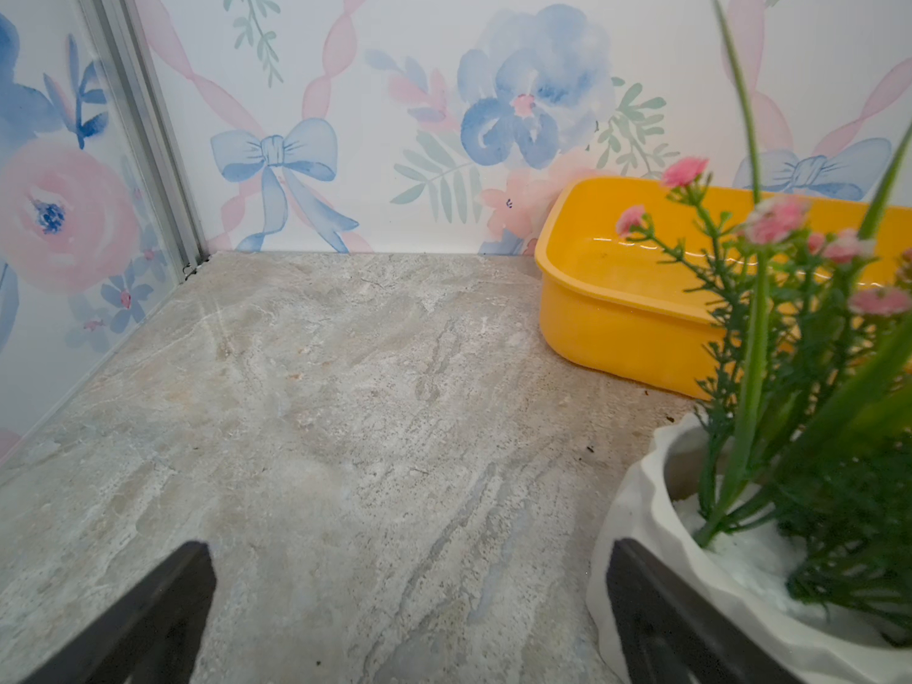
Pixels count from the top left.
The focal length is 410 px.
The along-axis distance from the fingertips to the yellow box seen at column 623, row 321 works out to 169 mm.
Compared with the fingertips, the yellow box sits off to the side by 133 mm to the right.
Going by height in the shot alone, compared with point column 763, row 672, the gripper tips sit higher.
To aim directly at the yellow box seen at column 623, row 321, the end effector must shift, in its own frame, down.
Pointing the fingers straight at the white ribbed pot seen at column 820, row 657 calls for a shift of 100 mm to the right and 26 mm down.
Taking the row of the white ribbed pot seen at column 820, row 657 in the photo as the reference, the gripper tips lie above it.
